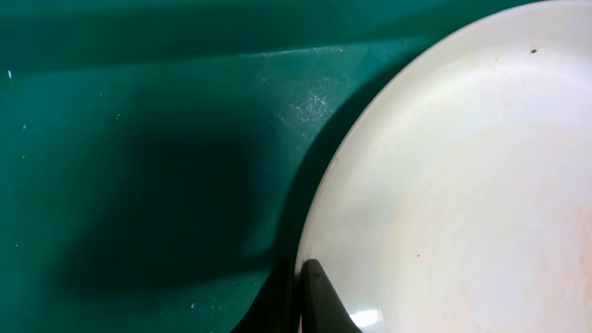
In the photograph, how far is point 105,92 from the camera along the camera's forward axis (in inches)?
3.77

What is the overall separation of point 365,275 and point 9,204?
4.82 inches

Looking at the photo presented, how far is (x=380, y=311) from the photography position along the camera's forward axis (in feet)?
0.376

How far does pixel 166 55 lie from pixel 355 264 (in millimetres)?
98

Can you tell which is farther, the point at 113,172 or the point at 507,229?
the point at 507,229

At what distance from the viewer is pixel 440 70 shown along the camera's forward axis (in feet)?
0.348

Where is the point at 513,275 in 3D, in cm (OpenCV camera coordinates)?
(9.1, 4.5, 12.4)

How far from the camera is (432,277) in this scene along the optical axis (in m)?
0.119

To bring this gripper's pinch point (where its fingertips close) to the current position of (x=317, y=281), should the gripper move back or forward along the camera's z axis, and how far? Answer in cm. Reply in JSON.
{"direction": "back", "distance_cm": 1.9}

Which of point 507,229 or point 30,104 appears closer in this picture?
point 30,104

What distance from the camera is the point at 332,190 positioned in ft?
0.350

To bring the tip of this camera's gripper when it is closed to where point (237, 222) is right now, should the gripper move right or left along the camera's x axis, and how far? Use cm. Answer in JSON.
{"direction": "left", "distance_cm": 2.0}

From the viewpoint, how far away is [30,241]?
9.7 cm

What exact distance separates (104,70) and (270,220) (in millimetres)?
73

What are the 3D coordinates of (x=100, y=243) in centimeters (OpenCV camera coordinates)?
(-6.7, 2.6, 10.1)

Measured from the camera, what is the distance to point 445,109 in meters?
0.110

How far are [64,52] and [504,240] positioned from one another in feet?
0.567

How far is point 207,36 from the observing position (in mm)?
97

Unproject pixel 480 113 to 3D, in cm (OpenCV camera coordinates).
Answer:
(6.9, -2.0, 11.3)

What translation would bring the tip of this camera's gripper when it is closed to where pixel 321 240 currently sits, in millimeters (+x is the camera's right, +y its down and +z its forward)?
(9, -8, 12)

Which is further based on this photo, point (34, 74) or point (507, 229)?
point (507, 229)

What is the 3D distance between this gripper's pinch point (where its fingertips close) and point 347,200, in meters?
0.032

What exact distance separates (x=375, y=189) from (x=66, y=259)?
109mm

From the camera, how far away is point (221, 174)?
0.342 feet

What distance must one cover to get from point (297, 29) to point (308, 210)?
0.062m
